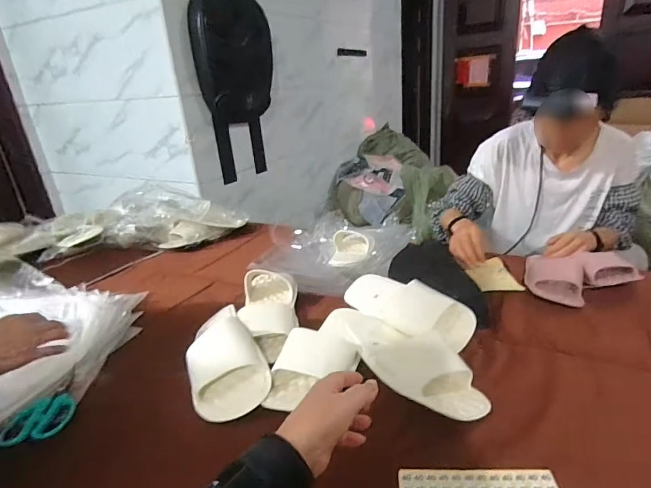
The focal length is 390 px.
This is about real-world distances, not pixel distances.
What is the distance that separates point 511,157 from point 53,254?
1.297 meters

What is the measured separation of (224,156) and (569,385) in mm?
1901

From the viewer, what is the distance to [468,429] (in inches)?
19.60

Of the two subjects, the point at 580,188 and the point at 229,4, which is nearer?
the point at 580,188

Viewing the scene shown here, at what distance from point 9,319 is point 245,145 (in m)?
1.707

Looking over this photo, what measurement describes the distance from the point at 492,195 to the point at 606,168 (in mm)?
291

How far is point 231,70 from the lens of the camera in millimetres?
1962

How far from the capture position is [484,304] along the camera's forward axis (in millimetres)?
733

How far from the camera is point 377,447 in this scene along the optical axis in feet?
1.560

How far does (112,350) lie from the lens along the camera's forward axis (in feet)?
2.423

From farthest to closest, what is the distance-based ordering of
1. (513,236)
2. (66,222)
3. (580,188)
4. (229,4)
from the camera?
1. (229,4)
2. (66,222)
3. (513,236)
4. (580,188)

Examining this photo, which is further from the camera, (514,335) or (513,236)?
(513,236)

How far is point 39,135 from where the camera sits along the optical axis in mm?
2411

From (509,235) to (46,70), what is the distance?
7.874ft

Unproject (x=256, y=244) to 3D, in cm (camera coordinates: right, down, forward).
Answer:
(-19.5, 0.3, 113.3)

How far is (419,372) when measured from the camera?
0.557 meters

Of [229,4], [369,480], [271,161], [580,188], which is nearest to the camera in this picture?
[369,480]

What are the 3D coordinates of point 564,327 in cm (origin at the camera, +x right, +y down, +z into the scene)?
(42.8, 15.0, 67.5)

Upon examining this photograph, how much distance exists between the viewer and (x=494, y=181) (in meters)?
1.078

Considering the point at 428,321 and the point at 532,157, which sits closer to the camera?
the point at 428,321

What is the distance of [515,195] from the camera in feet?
3.569

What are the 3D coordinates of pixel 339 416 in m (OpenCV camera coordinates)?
(0.014, 0.162, 0.368)

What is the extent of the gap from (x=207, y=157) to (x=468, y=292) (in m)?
1.649
